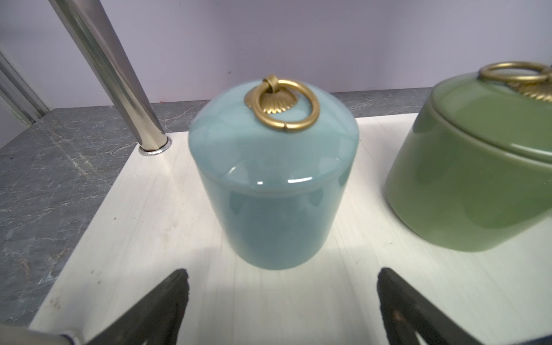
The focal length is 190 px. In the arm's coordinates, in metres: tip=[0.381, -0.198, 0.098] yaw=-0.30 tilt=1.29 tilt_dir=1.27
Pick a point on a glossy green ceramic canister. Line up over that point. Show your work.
Glossy green ceramic canister: at (468, 185)
Where the gripper would land: (278, 294)
Offset right in the picture: about 0.093 m
Offset up in the picture: about 0.029 m
Picture right, in the arm's axes = (cos(yaw), sin(yaw)) = (cos(-0.30), sin(-0.30)) = (0.955, -0.296)
Picture up, in the arm's axes = (-sin(yaw), cos(yaw)) = (0.296, 0.955)
Move = offset right * picture right + offset up * picture up = 0.093 * (0.955, -0.296) + 0.029 * (0.296, 0.955) = (0.097, 0.000) m
Goal = tip + move = (0.381, -0.198) + (0.097, 0.000) = (0.478, -0.198) m
Length of the move = sqrt(0.097^2 + 0.000^2) = 0.097 m
Lined up already (within 0.02 m)? 0.097 >= 0.02, so no
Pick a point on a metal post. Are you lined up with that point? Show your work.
Metal post: at (83, 16)
Where the gripper would land: (278, 294)
Offset right in the picture: about -0.123 m
Offset up in the picture: about 0.116 m
Picture right, in the arm's axes = (cos(yaw), sin(yaw)) = (cos(-0.30), sin(-0.30)) = (0.955, -0.296)
Picture up, in the arm's axes = (-sin(yaw), cos(yaw)) = (0.296, 0.955)
Move = offset right * picture right + offset up * picture up = -0.123 * (0.955, -0.296) + 0.116 * (0.296, 0.955) = (-0.083, 0.147) m
Goal = tip + move = (0.381, -0.198) + (-0.083, 0.147) = (0.298, -0.051) m
Length of the move = sqrt((-0.083)^2 + 0.147^2) = 0.169 m
Lined up (within 0.02 m)? 0.169 >= 0.02, so no
